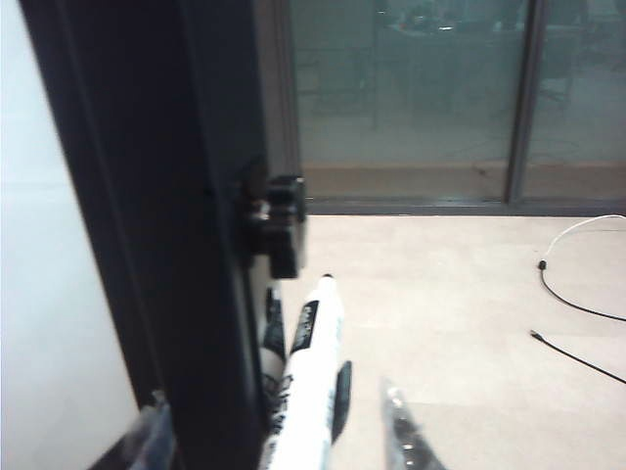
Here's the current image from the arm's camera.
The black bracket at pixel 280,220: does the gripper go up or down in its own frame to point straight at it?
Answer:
up
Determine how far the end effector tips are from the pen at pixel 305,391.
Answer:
around 1.6 centimetres
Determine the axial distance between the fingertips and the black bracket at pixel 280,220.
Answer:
around 1.4 centimetres
